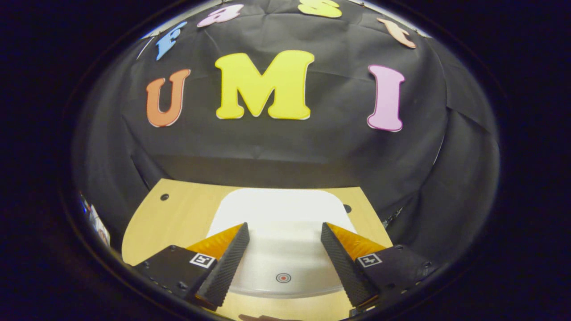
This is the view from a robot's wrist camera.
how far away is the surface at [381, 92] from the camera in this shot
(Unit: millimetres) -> 364mm
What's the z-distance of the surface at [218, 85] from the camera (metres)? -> 0.402m
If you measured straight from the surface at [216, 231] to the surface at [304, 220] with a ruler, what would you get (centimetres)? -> 12.7cm
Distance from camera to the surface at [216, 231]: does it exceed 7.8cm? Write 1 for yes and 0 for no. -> 1
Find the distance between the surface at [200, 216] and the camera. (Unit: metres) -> 0.476m
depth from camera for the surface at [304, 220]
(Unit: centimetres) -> 19.5cm
